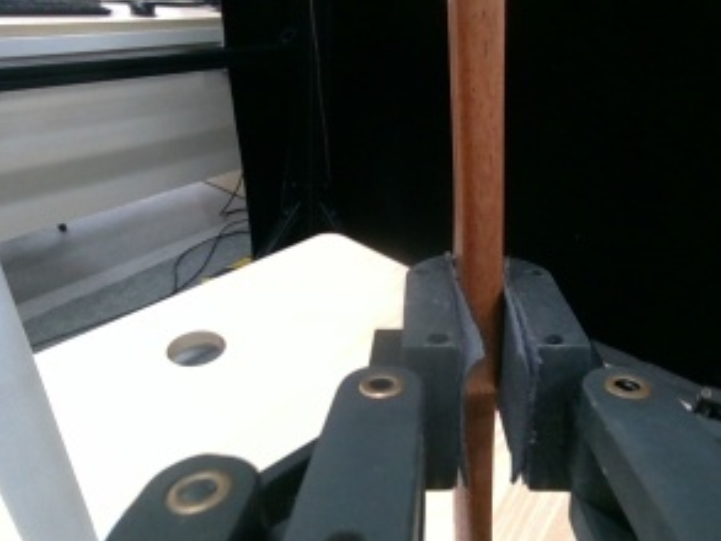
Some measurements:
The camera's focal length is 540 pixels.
Along the viewing direction, how far away is the wooden handle at [473, 121]?
Options: 5.5 centimetres | 8.3 centimetres | 12.3 centimetres | 3.7 centimetres
-> 8.3 centimetres
Could you estimate how far the spot at [119, 124] is from the camera?
Options: 662.2 centimetres | 321.9 centimetres | 1362.6 centimetres | 156.4 centimetres
-> 156.4 centimetres
How far away from the viewer does the spot at [707, 394] sit?
Options: 14.7 centimetres | 27.5 centimetres | 51.7 centimetres | 7.8 centimetres
-> 27.5 centimetres
Along the viewing direction, how far away is the spot at [338, 505]?
Options: 3.5 centimetres | 5.2 centimetres | 2.4 centimetres | 7.7 centimetres
-> 5.2 centimetres
